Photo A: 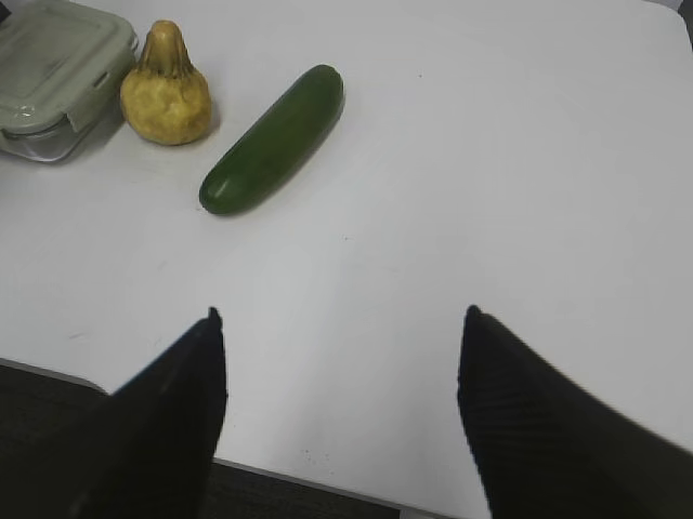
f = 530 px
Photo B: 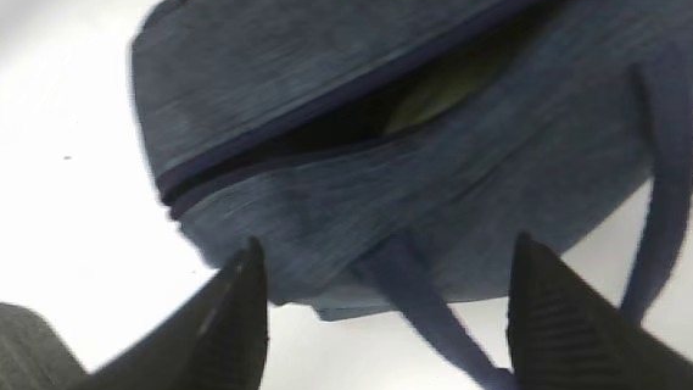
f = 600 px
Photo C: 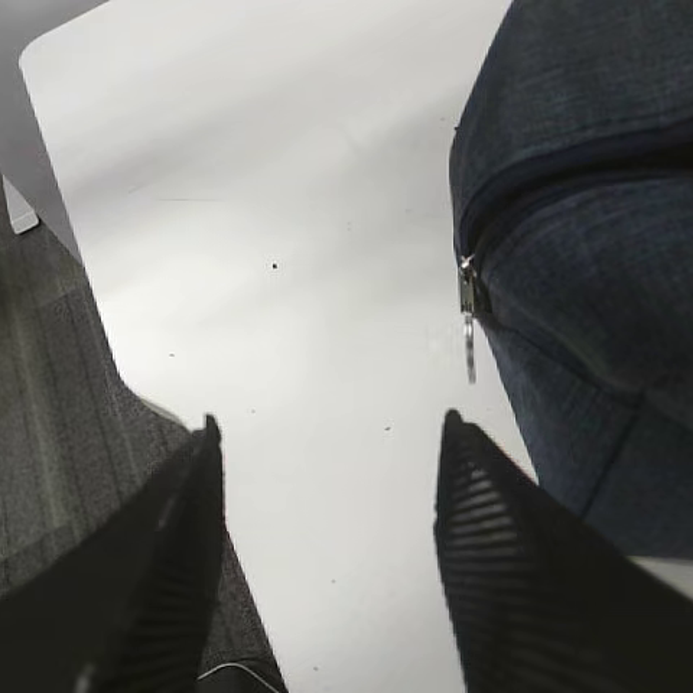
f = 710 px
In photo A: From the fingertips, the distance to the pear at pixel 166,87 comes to 337 mm.
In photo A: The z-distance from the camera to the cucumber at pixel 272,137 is 407 mm.
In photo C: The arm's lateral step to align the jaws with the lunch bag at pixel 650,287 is 70 mm to the right.
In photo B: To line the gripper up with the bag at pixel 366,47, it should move 4 mm to the left and 26 mm up.
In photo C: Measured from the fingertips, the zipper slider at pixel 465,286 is 112 mm away.
